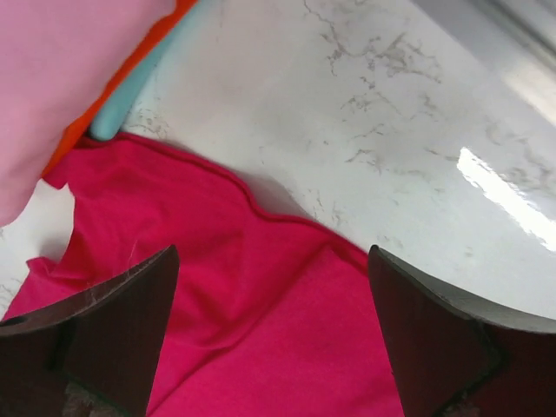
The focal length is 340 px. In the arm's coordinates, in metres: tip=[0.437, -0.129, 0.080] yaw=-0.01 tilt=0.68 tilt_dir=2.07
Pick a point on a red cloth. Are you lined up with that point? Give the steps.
Red cloth: at (273, 334)
Where the gripper would land, going straight down: (315, 211)
Error right in the picture ≈ -0.029 m
Error up in the picture ≈ -0.098 m
Picture right, in the arm's axes = (cos(yaw), sin(yaw)) = (cos(-0.01), sin(-0.01)) = (1.000, -0.010)
Picture up, in the arm's axes = (-sin(yaw), cos(yaw)) = (0.010, 1.000)
Move = error right × picture right + error up × picture up = -0.029 × (1.000, -0.010) + (-0.098) × (0.010, 1.000) = (-0.030, -0.098) m
Target = tip + move = (0.437, -0.129) + (-0.030, -0.098) = (0.407, -0.227) m
Length of the move = √((-0.030)² + (-0.098)²) = 0.102 m
Lined up (within 0.02 m)? 0.102 ≥ 0.02, so no
